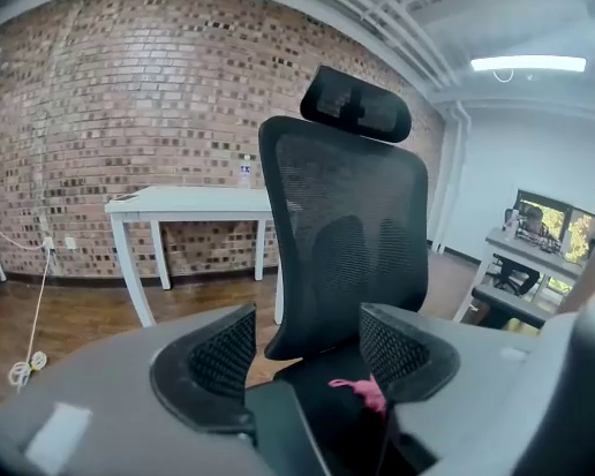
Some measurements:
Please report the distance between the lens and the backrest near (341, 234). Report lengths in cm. 36.9 centimetres
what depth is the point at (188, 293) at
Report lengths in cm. 116.7 centimetres
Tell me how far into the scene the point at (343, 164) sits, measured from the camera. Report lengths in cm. 38.1 centimetres
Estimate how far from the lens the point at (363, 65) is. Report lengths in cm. 117.6 centimetres
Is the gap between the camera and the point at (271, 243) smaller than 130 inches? yes
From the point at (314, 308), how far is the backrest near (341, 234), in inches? 6.5 inches
